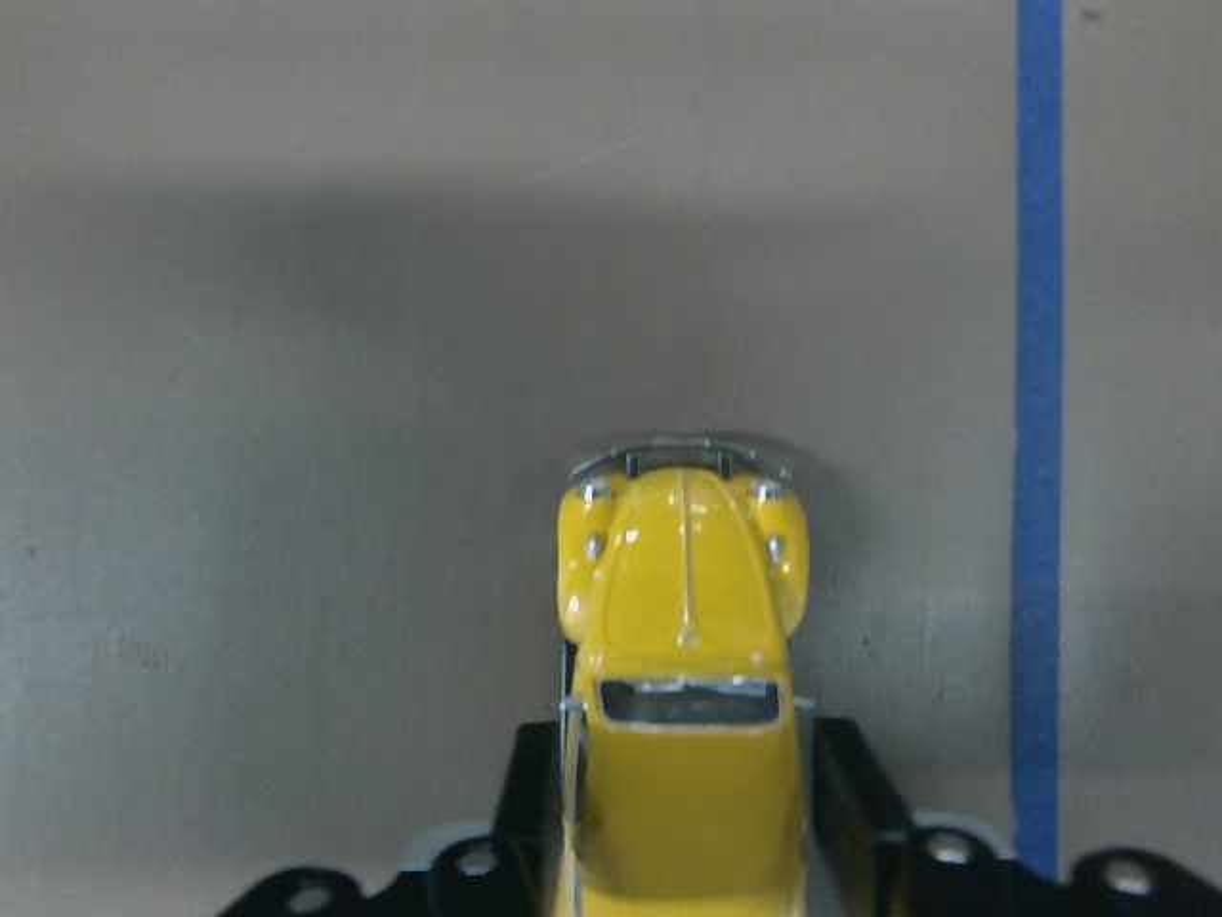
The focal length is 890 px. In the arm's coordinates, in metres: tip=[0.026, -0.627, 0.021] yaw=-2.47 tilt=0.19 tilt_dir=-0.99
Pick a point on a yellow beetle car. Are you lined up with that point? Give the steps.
Yellow beetle car: pixel (680, 533)
Where the gripper would land: (684, 779)
Gap right in the image ≈ 0.000 m
Gap up in the image ≈ 0.045 m
Image right, in the arm's axes = (cos(yaw), sin(yaw)) = (cos(-2.47), sin(-2.47)) = (-0.783, -0.622)
Image up, in the arm's axes = (-sin(yaw), cos(yaw)) = (0.622, -0.783)
Move = gap right × image right + gap up × image up = 0.000 × (-0.783, -0.622) + 0.045 × (0.622, -0.783) = (0.028, -0.035) m
Goal = tip + move = (0.026, -0.627) + (0.028, -0.035) = (0.054, -0.662) m
Distance to move = √(0.028² + (-0.035)²) = 0.045 m
Lined up (within 0.02 m)? 0.045 ≥ 0.02, so no
